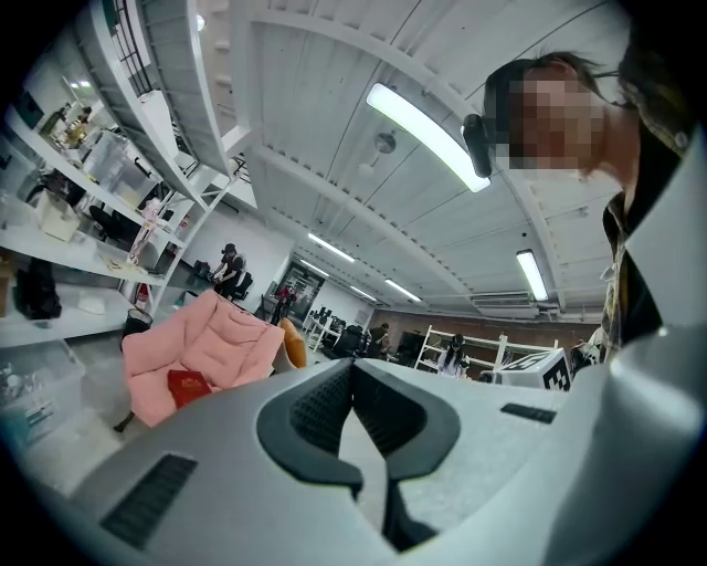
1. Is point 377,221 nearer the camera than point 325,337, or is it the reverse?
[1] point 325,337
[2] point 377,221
[2] point 377,221
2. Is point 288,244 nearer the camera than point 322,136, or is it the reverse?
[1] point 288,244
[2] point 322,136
[2] point 322,136
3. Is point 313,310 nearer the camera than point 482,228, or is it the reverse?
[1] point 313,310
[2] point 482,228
[2] point 482,228
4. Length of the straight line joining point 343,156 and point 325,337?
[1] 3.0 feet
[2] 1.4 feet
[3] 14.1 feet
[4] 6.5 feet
[3] 14.1 feet
